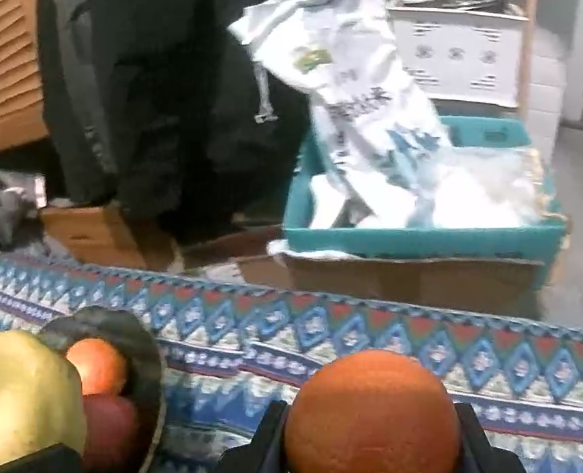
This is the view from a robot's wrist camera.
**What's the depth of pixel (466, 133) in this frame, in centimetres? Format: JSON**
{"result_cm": 64.0}

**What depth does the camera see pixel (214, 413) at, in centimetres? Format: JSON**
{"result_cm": 32.5}

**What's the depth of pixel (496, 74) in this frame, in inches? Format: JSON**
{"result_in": 23.8}

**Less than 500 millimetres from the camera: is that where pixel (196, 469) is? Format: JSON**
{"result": true}

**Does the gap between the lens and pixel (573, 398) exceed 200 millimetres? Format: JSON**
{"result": true}

